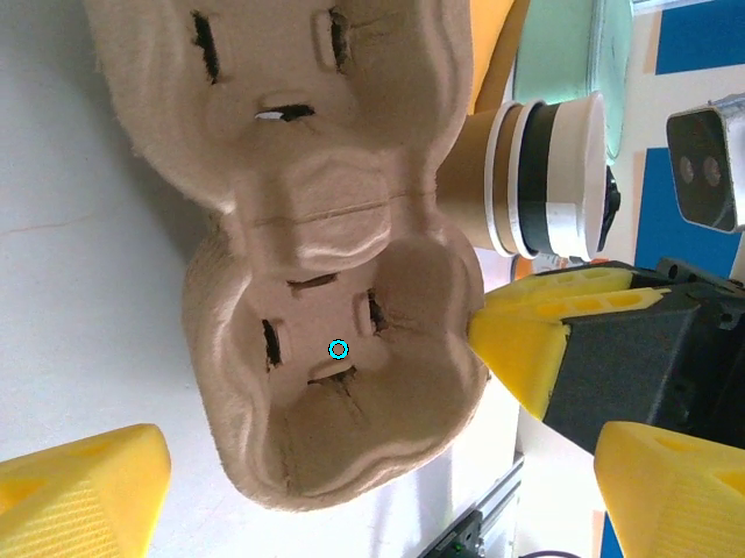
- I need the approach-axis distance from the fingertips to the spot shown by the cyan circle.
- 71 mm
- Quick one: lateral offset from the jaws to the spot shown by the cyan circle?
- left by 15 mm
